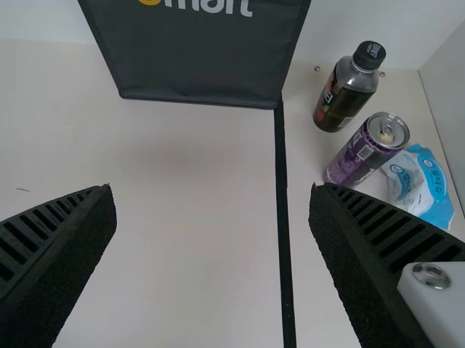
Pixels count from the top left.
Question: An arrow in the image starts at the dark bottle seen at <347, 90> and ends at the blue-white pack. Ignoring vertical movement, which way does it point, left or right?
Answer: right

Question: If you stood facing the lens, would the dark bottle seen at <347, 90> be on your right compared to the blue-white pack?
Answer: yes

